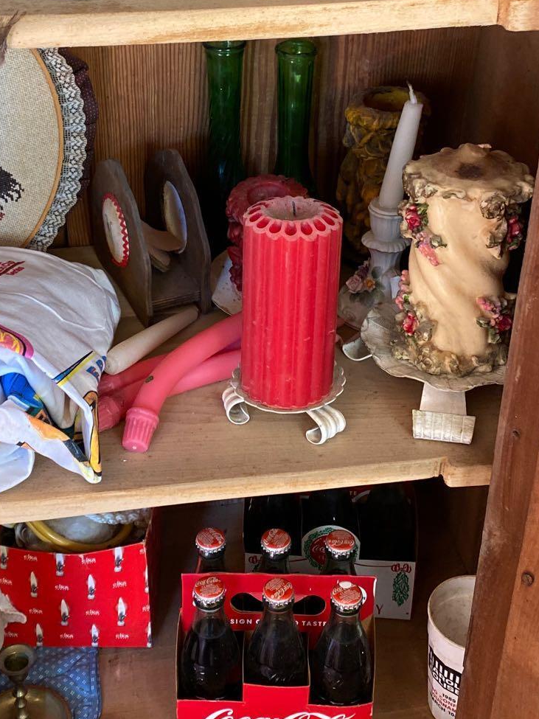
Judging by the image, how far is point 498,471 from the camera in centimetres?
99

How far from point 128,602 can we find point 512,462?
0.53 meters

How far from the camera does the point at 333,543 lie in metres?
1.20

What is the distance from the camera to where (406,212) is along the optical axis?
1.03m

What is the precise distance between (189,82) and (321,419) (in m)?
0.43

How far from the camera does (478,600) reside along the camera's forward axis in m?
1.08

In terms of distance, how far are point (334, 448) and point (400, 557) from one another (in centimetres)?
37

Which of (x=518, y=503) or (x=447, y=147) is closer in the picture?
(x=518, y=503)

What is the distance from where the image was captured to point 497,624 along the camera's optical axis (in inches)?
41.7

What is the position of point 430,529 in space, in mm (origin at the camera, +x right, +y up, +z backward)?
(218, -227, -1541)

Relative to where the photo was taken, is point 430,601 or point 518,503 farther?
point 430,601

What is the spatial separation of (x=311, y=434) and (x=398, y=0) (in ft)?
1.43

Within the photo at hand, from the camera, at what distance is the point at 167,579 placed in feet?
4.71

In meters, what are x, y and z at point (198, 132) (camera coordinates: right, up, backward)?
(-0.08, 0.27, -1.28)

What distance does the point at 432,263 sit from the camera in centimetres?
104

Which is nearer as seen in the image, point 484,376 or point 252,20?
point 252,20

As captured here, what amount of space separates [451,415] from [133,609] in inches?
18.5

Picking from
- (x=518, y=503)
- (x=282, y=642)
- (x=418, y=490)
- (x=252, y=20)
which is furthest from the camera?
(x=418, y=490)

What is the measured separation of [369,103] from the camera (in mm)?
1255

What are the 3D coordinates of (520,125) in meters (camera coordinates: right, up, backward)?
(0.27, 0.25, -1.19)

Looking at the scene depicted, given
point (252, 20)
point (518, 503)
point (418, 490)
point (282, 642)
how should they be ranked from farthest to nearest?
point (418, 490) → point (282, 642) → point (518, 503) → point (252, 20)

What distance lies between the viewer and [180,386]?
3.69 feet

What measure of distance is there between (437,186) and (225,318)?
31 cm
